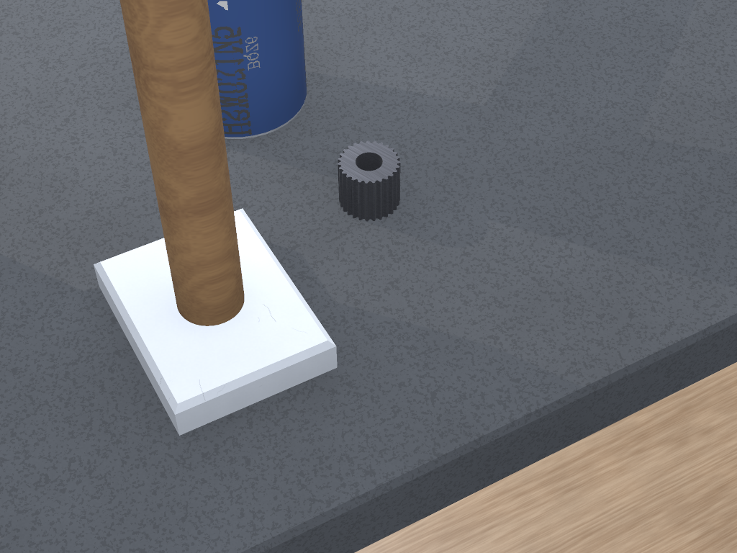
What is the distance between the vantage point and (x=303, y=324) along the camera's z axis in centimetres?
40.4

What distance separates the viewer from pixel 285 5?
1.473 feet

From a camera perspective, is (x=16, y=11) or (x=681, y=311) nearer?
(x=681, y=311)

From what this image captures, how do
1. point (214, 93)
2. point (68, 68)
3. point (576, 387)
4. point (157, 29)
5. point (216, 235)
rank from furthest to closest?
point (68, 68), point (576, 387), point (216, 235), point (214, 93), point (157, 29)

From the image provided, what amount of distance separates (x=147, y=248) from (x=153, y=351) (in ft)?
0.148

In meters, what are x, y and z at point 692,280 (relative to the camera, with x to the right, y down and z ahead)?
(0.112, 0.001, 0.435)

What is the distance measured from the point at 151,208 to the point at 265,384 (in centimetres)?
10.1

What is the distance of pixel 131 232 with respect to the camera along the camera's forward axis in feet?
1.488

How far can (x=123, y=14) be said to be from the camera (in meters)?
0.322

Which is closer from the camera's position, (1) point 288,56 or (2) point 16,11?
(1) point 288,56

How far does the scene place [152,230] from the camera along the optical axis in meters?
0.454

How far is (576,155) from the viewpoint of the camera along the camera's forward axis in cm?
47.9

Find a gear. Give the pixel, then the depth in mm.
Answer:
(369, 180), 443 mm

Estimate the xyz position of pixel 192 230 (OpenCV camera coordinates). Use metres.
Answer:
(-0.052, -0.014, 0.371)

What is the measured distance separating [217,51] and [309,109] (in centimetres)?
5.9

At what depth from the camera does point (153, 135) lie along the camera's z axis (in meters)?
0.347

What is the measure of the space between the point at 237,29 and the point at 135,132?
72mm

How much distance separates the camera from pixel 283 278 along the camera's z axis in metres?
0.418
